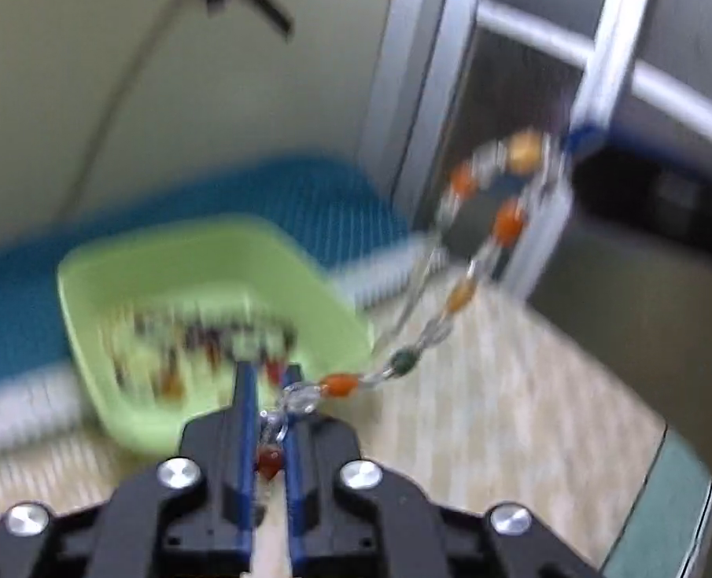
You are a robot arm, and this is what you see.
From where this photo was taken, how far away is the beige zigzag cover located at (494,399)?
36.6 cm
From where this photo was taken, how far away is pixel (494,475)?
31.1 cm
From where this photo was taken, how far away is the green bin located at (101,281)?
31.7 cm
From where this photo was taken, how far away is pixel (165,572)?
6.3 cm
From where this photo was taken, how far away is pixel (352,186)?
55.6 cm
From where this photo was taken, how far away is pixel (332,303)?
33.4 cm
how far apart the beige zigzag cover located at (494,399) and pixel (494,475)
7.0 cm
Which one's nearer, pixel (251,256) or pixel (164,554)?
Pixel (164,554)
